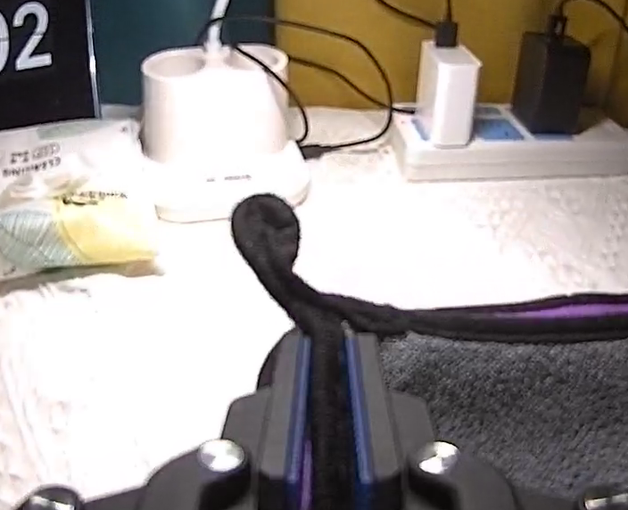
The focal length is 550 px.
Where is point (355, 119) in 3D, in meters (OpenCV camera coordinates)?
(0.031, -0.102, 0.405)

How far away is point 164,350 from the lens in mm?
230

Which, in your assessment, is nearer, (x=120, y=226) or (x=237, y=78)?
(x=120, y=226)

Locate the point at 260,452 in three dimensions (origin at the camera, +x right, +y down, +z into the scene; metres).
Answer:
(-0.009, 0.032, 0.084)

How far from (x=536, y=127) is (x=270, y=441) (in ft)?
1.108

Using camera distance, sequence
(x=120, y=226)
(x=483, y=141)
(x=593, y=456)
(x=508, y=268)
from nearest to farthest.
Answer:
(x=593, y=456), (x=120, y=226), (x=508, y=268), (x=483, y=141)

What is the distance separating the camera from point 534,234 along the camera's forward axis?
308mm

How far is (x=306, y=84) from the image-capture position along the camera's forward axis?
407 mm

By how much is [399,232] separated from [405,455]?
0.228 m

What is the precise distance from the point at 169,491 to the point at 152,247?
0.656 feet

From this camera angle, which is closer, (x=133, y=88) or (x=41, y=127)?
(x=41, y=127)

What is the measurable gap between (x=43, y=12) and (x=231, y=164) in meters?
0.168

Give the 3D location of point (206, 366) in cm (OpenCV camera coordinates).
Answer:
(-4.5, 4.7, 22.4)

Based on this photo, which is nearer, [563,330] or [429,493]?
[429,493]

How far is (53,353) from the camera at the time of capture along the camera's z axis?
0.223 metres

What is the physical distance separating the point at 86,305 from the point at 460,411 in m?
0.189

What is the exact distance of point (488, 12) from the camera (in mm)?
355

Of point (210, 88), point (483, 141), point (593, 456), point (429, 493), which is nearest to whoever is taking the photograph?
point (429, 493)

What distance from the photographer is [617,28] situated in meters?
0.357

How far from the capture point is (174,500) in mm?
71

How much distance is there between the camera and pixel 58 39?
31.4cm

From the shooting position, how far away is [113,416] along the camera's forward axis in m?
0.201

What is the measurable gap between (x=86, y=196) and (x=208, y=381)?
11.3 centimetres
